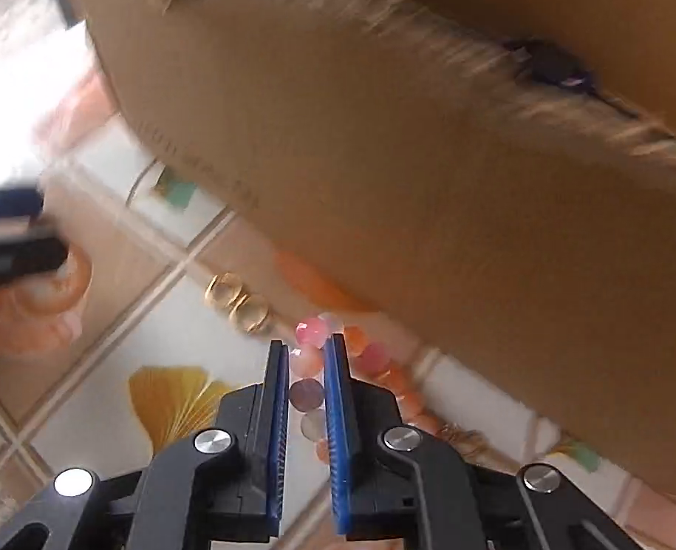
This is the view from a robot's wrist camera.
Q: What's the z-distance of the spot at [206, 473] from the camera (m)?
A: Approximately 0.069 m.
Q: How far off is the spot at [647, 31] from whoever took this picture (m)?
A: Estimated at 0.206 m.
Q: How long would a straight line from the spot at [647, 31] to the spot at [111, 489] be (m)?
A: It's about 0.333 m.
Q: When you look at this photo, can you tell me which of the two, the spot at [265, 282] or the spot at [0, 274], is positioned farther away from the camera that took it?
A: The spot at [265, 282], it's more distant.
Q: Depth to the spot at [111, 489], please. I need it in m.
A: The spot at [111, 489] sits about 0.067 m away.
Q: Depth reading at the spot at [126, 378] (m)?
A: Its depth is about 0.151 m.
